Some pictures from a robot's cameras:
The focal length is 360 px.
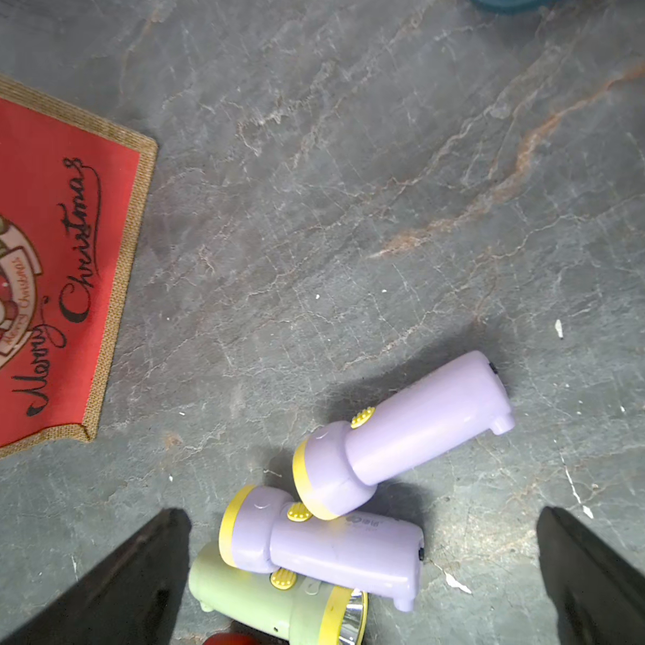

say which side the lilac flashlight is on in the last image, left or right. right
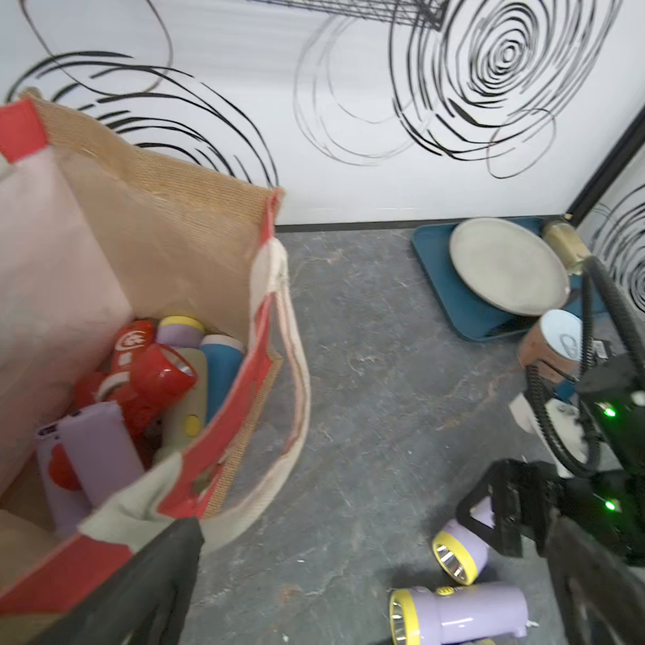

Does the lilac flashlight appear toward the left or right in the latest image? right
